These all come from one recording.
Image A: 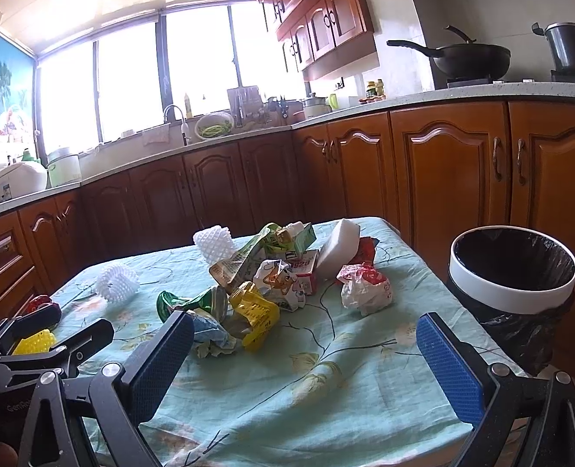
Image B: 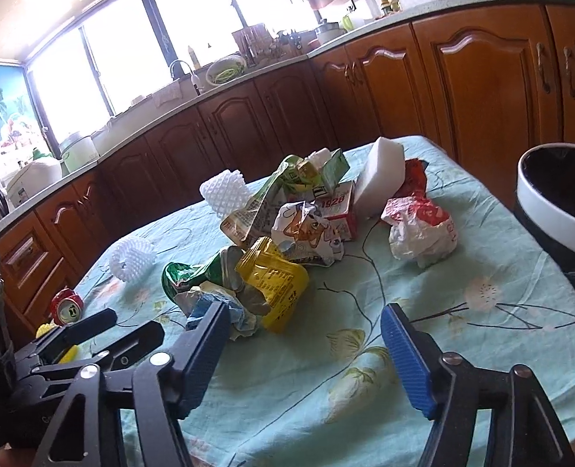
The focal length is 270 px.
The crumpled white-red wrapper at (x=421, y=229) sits 17.3 centimeters from the camera.
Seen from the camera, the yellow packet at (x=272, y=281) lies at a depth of 18.5 centimeters.
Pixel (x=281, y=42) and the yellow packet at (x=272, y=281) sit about 193.8 centimeters from each other.
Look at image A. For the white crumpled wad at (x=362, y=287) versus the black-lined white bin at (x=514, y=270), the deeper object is the black-lined white bin.
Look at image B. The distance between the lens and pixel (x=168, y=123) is 130.9 centimeters.
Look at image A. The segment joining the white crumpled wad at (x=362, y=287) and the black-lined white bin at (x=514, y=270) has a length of 29.8 centimeters.
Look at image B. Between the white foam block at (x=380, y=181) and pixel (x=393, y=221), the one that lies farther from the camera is the white foam block at (x=380, y=181).
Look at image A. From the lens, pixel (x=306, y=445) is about 14.3 centimeters away.
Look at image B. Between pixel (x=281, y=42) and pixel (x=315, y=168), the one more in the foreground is pixel (x=315, y=168).
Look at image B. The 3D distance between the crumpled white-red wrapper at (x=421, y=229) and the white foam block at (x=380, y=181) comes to 6.9 centimeters.
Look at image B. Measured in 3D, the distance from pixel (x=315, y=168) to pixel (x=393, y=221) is 11.7 centimeters.
